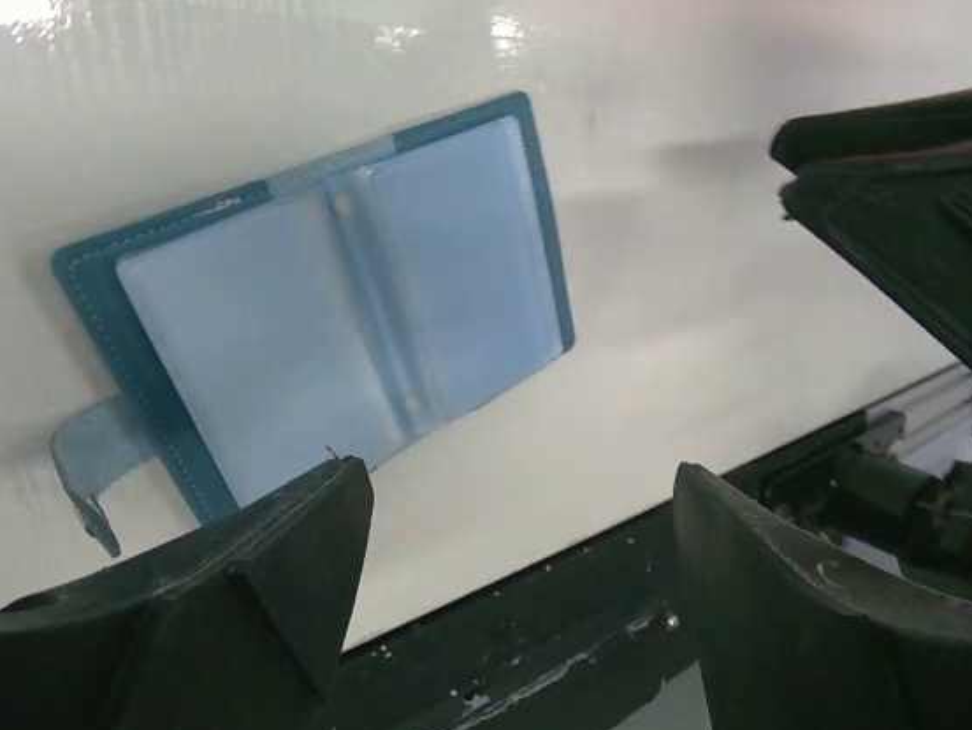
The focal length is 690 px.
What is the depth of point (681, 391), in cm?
35.7
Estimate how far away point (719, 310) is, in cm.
35.9
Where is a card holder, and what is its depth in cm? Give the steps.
Pixel: (340, 305)
Endpoints: (123, 390), (557, 239)
Span in the image = √((557 − 123)² + (390 − 239)²) = 460 px
True span ≈ 15.7 cm
Depth = focal length × true span ÷ span in the image = 690 × 15.7 ÷ 460 = 23.6 cm
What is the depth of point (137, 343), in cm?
18.0
